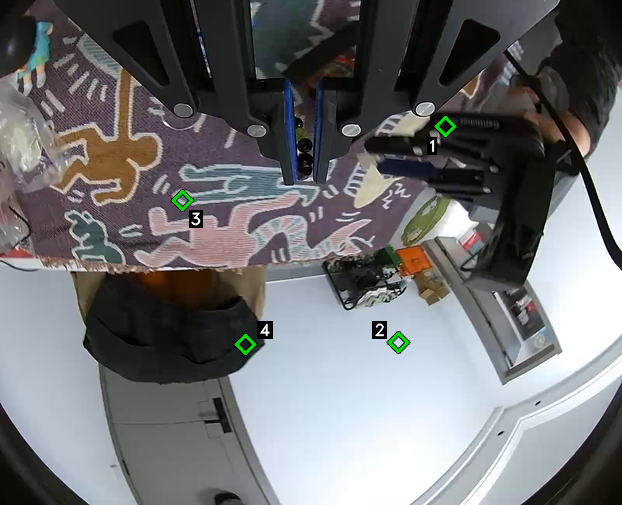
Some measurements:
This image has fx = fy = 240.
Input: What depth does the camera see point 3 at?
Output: Point 3 sits about 11.8 inches away.
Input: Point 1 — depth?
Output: 4.7 inches or so.
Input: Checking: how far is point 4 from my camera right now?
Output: Its depth is about 21.7 inches.
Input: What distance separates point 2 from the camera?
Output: The depth is 73.0 inches.
